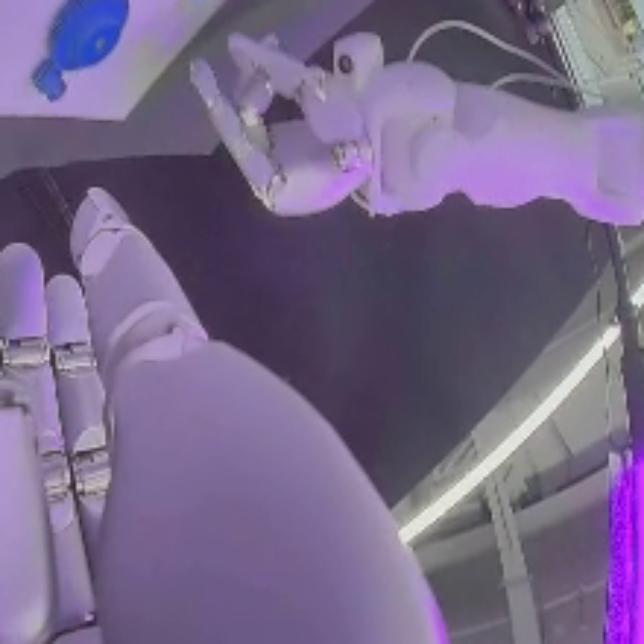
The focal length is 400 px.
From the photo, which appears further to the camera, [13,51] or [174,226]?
[174,226]

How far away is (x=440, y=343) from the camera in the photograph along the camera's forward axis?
1.041 meters

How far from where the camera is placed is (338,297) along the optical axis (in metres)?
0.966

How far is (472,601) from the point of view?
97.47 inches

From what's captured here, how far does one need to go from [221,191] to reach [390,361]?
53.0 centimetres

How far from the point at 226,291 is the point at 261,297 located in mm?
84

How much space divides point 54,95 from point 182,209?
65.3 centimetres

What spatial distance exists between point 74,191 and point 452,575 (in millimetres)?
2991

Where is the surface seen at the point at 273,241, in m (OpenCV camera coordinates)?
(-0.106, -0.147, 0.907)

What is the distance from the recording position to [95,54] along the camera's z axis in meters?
0.222

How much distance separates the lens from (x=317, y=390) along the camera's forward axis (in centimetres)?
102.2

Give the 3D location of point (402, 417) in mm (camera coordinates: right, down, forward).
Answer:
(223, 197, 1083)

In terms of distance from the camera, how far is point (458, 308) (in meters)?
1.022

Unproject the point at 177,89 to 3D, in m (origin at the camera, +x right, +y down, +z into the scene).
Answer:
(-0.157, -0.229, 0.430)

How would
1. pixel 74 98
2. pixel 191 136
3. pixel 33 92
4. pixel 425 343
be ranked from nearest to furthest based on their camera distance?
1. pixel 33 92
2. pixel 74 98
3. pixel 191 136
4. pixel 425 343

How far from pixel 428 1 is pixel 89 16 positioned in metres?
0.701

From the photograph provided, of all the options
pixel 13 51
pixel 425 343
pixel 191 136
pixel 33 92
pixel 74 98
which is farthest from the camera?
pixel 425 343

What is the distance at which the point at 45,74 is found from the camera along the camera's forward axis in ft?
0.674

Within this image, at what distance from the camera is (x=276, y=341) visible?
3.196ft

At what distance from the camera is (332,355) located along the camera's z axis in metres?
1.000

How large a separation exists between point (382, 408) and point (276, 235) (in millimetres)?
454

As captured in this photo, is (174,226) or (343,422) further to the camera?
(343,422)

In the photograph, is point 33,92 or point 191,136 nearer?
point 33,92
